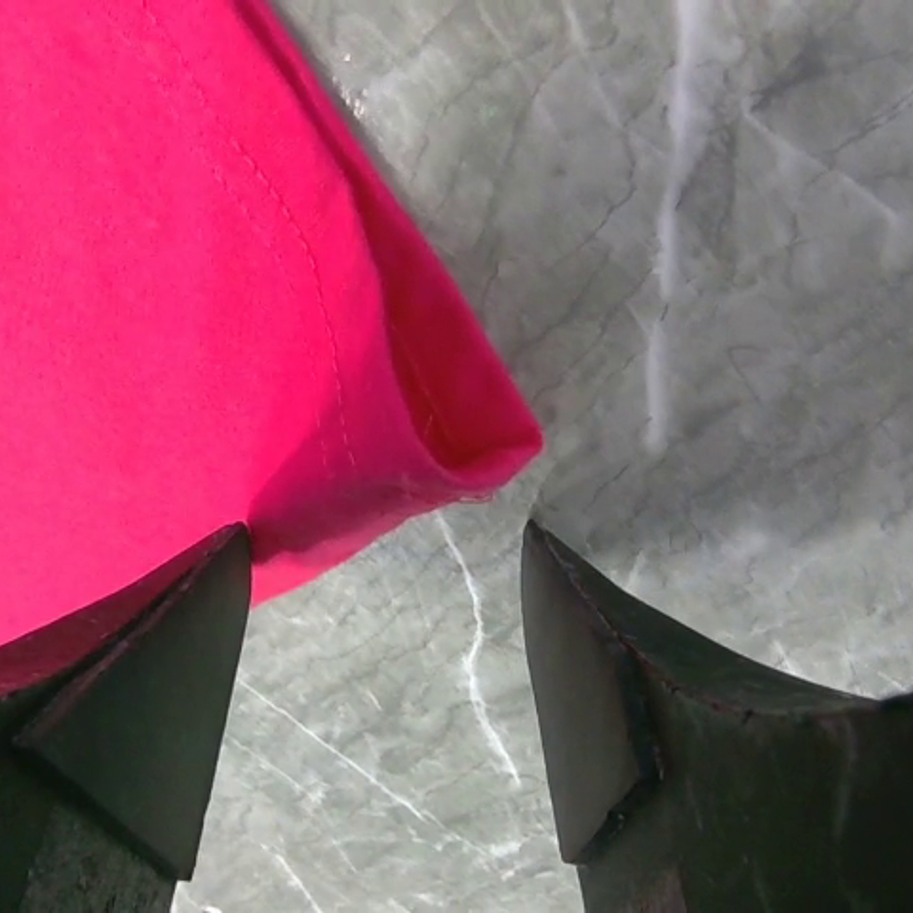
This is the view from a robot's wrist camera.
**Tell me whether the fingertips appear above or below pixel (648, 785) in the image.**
above

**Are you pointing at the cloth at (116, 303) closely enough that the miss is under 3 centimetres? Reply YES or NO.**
NO

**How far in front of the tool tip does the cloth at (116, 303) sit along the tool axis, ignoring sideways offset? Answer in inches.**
1.2

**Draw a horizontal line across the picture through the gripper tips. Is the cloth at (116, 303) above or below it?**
above

